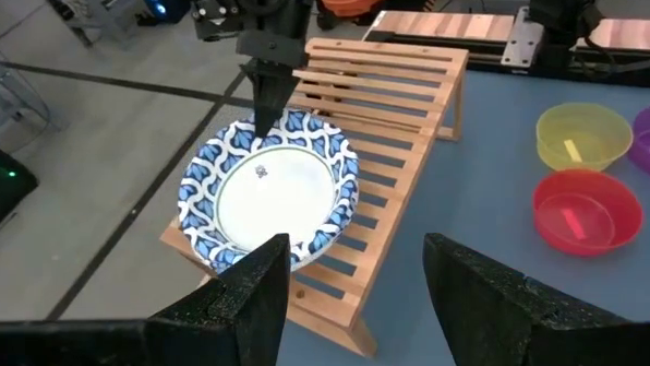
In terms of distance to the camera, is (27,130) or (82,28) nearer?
(27,130)

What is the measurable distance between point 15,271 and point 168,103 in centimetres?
131.4

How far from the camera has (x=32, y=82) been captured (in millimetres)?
3117

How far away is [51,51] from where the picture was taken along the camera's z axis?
133.87 inches

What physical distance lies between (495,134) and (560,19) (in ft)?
0.653

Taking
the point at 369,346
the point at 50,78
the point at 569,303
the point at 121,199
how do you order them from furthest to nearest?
the point at 50,78 > the point at 121,199 > the point at 369,346 > the point at 569,303

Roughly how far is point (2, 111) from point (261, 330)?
12.003ft

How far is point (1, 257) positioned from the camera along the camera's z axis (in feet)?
6.445

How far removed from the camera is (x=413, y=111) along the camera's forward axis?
492 mm

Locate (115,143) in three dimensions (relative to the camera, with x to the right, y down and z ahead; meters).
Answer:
(-1.398, -0.261, 2.341)

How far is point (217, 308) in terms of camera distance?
2.39 inches

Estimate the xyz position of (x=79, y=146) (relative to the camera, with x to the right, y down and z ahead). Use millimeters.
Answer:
(-1690, -247, 2410)

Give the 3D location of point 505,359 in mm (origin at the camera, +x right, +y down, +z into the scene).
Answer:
(34, 33, 65)

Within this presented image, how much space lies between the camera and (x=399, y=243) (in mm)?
535

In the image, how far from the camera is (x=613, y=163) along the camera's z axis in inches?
20.63

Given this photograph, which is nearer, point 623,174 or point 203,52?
point 623,174

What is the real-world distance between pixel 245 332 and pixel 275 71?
0.310 m

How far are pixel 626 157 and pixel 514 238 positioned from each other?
8.67 inches

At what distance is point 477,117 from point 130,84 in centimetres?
281.5

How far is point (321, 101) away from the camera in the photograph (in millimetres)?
501

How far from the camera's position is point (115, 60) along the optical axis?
9.883ft

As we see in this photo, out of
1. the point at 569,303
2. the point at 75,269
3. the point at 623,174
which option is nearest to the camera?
the point at 569,303

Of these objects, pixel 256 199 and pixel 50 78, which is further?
pixel 50 78
